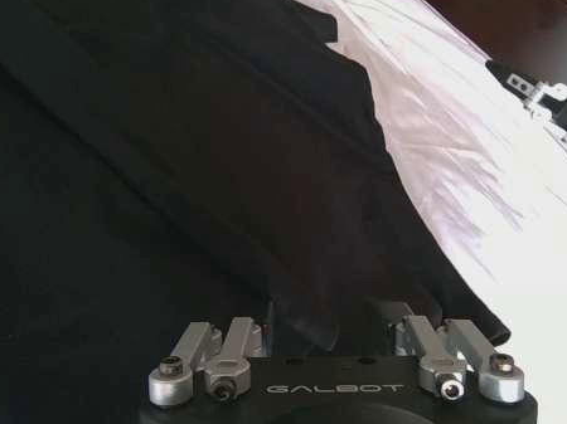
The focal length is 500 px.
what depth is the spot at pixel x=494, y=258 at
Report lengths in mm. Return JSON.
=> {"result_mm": 508}
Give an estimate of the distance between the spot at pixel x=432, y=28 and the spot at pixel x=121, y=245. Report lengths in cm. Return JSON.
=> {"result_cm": 89.4}
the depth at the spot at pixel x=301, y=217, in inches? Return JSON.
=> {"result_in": 12.1}
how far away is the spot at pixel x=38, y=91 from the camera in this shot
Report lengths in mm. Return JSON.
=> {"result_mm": 213}
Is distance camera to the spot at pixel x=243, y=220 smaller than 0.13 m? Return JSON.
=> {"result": false}
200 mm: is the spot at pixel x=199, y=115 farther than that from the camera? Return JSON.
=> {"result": true}
